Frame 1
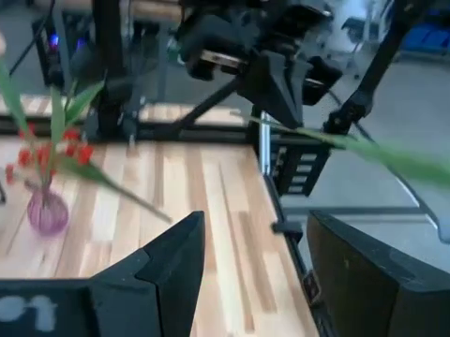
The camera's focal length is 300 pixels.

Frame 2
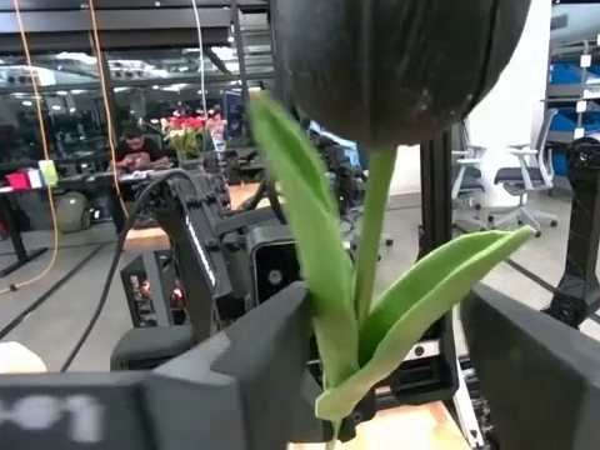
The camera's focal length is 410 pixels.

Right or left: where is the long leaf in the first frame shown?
Left

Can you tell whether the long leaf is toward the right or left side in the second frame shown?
Right

